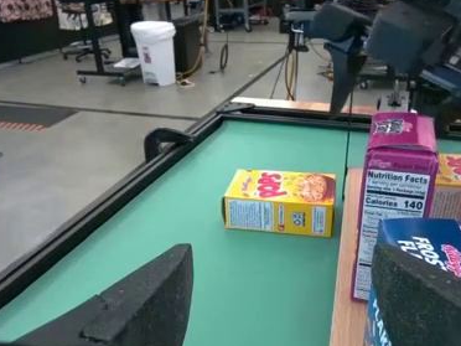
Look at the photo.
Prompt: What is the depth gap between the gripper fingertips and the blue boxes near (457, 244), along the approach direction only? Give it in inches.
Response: 1.6in.

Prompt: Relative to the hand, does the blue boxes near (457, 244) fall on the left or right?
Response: right

